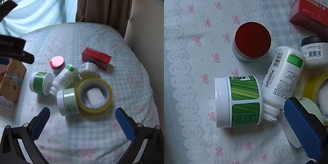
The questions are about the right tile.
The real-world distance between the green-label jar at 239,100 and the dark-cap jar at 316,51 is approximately 5.3 inches.
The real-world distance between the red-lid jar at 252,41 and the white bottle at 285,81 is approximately 2.8 inches.
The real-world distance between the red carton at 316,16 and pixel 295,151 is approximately 9.2 inches.
